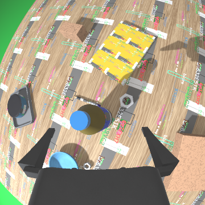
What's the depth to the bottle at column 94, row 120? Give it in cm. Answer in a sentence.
In camera coordinates, the bottle at column 94, row 120 has a depth of 20.9 cm.
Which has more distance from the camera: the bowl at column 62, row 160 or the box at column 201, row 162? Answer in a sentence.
Of the box at column 201, row 162 and the bowl at column 62, row 160, the one with the larger depth is the bowl.
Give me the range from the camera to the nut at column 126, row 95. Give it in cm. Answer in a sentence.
The depth of the nut at column 126, row 95 is 31.1 cm.
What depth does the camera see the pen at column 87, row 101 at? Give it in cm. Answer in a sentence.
From the lens, the pen at column 87, row 101 is about 34.3 cm away.
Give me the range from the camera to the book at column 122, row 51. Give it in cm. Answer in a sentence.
The camera sees the book at column 122, row 51 at a depth of 32.7 cm.
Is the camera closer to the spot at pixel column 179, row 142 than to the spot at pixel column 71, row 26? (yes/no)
yes
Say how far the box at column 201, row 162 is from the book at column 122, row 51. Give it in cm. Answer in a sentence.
distance from the box at column 201, row 162 to the book at column 122, row 51 is roughly 35.1 cm
